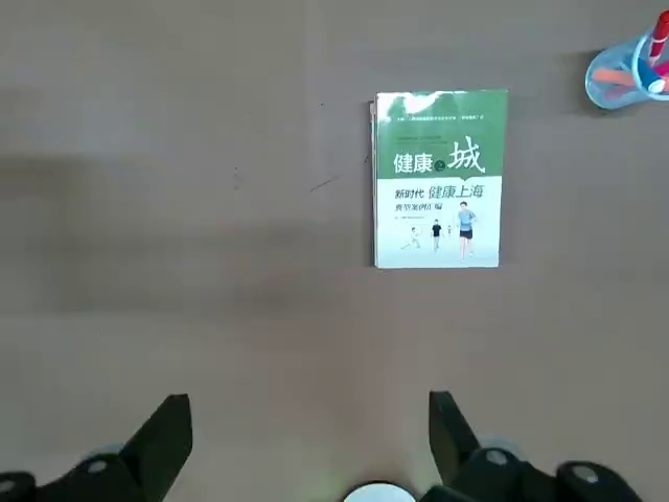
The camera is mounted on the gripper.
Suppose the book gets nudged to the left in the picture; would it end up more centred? yes
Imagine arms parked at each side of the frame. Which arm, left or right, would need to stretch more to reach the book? left
